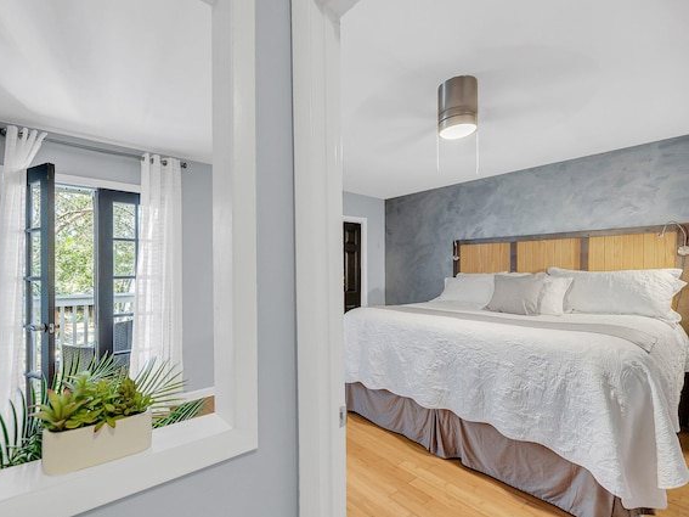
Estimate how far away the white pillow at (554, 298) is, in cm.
285.4
